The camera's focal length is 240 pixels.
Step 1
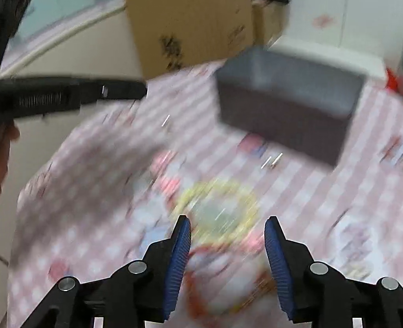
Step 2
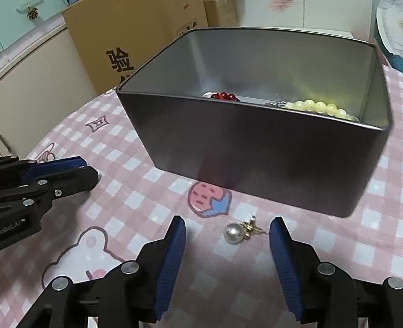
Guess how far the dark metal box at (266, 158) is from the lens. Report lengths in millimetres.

112

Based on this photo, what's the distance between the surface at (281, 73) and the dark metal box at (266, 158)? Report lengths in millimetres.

93

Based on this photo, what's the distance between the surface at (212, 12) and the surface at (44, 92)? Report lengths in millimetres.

755

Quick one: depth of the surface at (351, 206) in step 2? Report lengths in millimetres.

110

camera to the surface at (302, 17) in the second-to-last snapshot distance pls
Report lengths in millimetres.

1113

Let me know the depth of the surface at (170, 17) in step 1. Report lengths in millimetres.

787

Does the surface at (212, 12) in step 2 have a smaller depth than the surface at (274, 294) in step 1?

No

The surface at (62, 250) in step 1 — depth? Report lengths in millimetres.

198

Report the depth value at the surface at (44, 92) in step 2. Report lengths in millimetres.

754

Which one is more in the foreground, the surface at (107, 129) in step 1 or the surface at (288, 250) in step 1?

surface at (288, 250) in step 1

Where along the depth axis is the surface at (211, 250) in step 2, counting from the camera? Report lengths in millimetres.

127

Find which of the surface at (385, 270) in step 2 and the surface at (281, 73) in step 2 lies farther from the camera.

surface at (281, 73) in step 2

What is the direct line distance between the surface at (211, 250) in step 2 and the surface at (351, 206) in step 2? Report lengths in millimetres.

79

